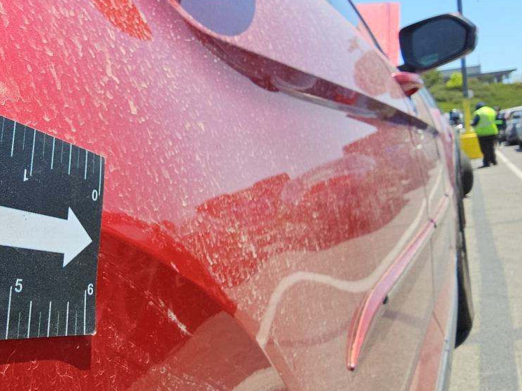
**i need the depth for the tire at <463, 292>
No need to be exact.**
Maybe 452 centimeters.

